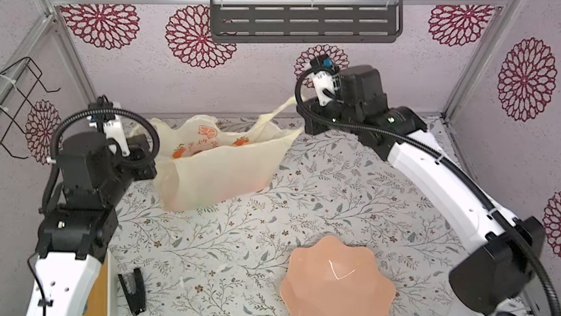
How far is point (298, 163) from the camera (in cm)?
111.5
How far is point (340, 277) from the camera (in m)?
0.89
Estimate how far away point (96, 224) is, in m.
0.48
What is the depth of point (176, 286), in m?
0.88
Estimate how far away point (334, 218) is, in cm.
100.1
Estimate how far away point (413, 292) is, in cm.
87.5
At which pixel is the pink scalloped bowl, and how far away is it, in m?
(329, 280), 0.891 m
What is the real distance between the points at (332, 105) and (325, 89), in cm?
3.3
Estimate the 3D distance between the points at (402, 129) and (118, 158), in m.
0.45
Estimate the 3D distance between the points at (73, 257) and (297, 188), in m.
0.69
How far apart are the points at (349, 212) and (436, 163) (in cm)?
50.8
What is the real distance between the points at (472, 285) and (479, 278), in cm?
2.4
